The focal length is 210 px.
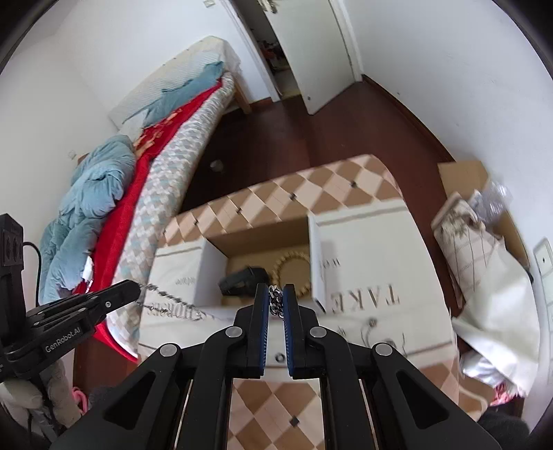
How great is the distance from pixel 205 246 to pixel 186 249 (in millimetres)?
148

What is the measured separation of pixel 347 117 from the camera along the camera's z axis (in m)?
1.272

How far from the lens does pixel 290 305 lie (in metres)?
0.096

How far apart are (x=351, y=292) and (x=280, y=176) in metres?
0.984

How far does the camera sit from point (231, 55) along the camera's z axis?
4.487ft

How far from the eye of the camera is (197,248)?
439 millimetres

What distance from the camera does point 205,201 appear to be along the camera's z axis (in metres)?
1.303

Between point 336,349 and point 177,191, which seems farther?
point 177,191

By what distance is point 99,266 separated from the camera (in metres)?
0.492

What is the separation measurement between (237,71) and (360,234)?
6.465ft

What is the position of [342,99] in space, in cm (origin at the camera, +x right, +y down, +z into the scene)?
(56.0, -113.0, 144.9)

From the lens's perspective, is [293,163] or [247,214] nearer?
[247,214]

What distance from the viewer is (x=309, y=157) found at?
1.169 meters

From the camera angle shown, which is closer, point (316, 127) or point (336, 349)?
point (336, 349)

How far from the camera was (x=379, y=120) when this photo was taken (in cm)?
114.7

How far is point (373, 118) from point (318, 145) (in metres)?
0.471

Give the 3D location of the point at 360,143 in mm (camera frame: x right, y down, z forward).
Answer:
(497, -533, 1085)

